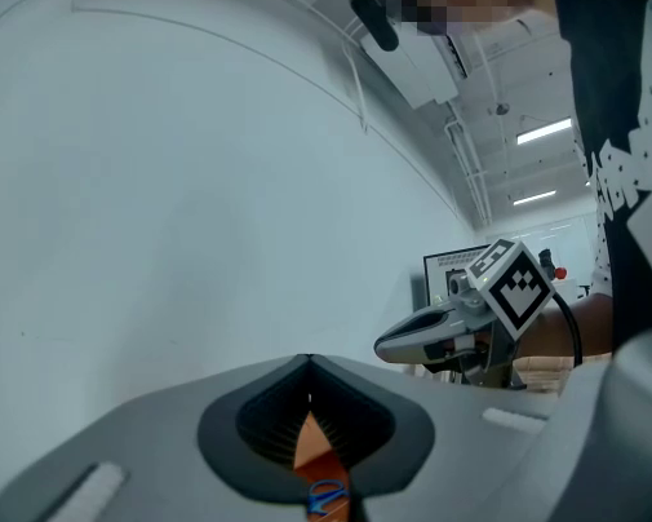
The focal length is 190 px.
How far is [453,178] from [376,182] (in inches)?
114.41

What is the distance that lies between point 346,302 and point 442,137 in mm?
3195

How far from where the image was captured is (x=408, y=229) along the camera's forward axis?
1.15 m

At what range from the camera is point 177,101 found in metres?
0.35

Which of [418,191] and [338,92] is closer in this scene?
[338,92]

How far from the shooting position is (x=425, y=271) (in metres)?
0.99

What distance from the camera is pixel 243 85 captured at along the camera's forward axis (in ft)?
1.63

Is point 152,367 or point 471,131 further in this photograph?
point 471,131

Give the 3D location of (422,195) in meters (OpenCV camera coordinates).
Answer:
(0.786, -0.521, 1.462)

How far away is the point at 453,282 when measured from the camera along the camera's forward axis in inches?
8.53

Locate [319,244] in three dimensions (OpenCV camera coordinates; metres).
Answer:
(-0.021, -0.053, 0.631)

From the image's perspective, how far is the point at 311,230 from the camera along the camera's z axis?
618 mm

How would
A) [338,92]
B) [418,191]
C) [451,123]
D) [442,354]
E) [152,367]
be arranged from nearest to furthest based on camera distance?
[442,354] → [152,367] → [338,92] → [418,191] → [451,123]

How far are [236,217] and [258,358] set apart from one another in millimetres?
360

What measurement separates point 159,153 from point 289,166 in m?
0.38

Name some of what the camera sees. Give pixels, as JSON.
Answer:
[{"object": "scissors", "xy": [329, 494]}]

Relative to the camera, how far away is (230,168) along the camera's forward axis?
0.45m

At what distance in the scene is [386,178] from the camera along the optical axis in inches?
41.92
